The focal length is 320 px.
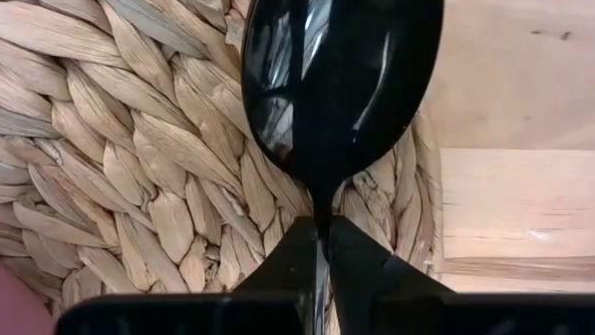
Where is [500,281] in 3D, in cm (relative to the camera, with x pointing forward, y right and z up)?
(12.5, 7.9, -4.4)

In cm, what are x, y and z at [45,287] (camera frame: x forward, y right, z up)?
(12.3, -9.8, -4.7)

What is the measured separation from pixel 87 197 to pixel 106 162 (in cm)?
1.7

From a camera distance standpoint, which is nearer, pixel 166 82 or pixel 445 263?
pixel 166 82

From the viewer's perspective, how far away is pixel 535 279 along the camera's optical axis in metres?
0.12

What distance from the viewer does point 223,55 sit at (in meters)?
0.09

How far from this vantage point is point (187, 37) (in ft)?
0.28

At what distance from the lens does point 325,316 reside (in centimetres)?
11.3

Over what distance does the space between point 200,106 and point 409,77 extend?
57mm

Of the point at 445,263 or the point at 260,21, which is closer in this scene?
the point at 260,21

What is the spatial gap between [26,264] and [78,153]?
0.06 m

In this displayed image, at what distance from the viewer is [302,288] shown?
2.36 inches

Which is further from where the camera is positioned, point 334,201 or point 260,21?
point 334,201

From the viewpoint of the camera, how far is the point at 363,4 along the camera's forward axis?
7.7 cm

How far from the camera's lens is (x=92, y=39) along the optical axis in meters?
0.09

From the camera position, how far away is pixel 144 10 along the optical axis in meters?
0.08

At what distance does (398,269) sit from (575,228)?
90 millimetres

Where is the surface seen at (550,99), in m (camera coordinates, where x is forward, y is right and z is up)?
(0.097, 0.076, 0.020)

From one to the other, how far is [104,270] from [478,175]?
5.39 inches

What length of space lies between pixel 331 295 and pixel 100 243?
84mm

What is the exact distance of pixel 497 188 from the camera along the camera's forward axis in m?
0.11
